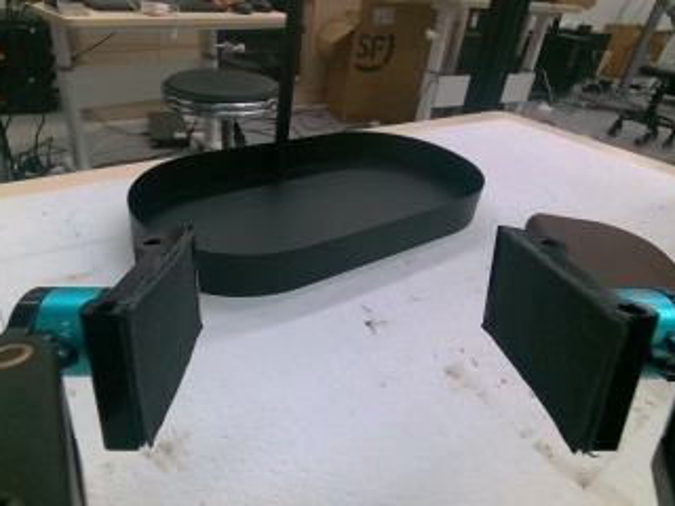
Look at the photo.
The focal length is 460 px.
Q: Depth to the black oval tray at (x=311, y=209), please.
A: Roughly 37.4 cm
